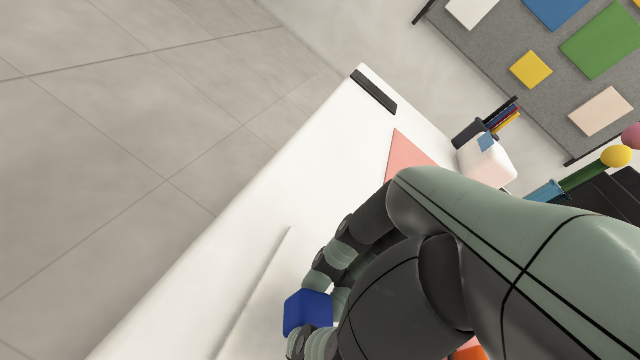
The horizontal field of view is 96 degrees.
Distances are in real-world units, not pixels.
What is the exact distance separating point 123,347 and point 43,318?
2.643 ft

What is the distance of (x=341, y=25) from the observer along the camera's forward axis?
2.844 meters

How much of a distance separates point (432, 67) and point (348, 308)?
312.6cm

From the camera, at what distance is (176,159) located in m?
1.206

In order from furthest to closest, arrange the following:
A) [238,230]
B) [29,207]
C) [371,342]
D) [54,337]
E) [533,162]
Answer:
[533,162]
[29,207]
[54,337]
[238,230]
[371,342]

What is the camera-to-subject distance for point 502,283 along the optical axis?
0.065 meters

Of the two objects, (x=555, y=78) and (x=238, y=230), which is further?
(x=555, y=78)

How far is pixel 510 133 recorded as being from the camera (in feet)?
9.574

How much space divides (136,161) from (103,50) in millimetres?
658

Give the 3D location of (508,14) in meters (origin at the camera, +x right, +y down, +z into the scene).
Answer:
(1.541, -1.353, 2.374)

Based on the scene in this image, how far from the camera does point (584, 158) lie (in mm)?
2847

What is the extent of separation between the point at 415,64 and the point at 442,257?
3.117 metres

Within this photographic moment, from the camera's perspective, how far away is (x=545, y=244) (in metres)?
0.064

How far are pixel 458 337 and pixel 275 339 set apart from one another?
0.161m

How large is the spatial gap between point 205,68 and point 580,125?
10.352ft

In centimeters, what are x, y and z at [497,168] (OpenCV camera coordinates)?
(41.7, -2.7, 68.3)

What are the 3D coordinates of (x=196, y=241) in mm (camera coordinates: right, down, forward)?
(-99, 49, 233)

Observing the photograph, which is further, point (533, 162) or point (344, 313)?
point (533, 162)

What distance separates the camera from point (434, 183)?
11.3 centimetres

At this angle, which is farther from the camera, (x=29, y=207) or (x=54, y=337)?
(x=29, y=207)

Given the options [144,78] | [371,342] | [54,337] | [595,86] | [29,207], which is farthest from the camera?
[595,86]

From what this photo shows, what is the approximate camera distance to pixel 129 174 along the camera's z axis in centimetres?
104.7

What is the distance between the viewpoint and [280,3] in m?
2.896
